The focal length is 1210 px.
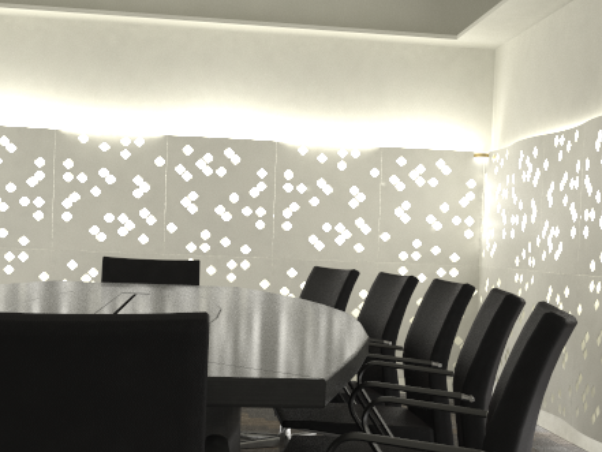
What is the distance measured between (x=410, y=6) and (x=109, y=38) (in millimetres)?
1703

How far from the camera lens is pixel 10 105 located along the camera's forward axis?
6.82m

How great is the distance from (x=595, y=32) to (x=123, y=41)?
9.15 ft

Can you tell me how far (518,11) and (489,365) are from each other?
3.79 metres

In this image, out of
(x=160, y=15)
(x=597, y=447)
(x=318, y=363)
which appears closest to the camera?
(x=318, y=363)

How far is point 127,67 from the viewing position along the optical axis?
688cm

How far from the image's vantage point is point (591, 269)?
196 inches

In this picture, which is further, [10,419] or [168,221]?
[168,221]

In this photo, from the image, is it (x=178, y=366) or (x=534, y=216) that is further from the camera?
(x=534, y=216)

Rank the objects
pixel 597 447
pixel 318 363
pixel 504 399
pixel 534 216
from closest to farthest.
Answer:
pixel 504 399, pixel 318 363, pixel 597 447, pixel 534 216

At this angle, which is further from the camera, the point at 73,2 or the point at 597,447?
the point at 73,2

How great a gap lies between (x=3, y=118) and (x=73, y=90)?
0.40 m

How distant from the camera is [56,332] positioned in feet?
4.50

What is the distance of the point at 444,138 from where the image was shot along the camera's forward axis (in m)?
7.03

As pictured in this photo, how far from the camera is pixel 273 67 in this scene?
22.8ft

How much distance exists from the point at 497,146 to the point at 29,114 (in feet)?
8.57

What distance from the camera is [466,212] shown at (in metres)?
6.89

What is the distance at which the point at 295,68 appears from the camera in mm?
6960

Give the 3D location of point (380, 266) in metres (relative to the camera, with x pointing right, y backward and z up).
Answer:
(0.45, -6.85, -0.23)

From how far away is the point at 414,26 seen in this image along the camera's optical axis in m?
7.02

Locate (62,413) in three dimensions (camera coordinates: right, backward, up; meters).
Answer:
(-0.27, -1.41, -0.22)

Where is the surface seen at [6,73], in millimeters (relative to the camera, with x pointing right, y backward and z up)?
(-1599, -6821, 827)

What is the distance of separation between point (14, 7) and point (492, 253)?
2924 millimetres
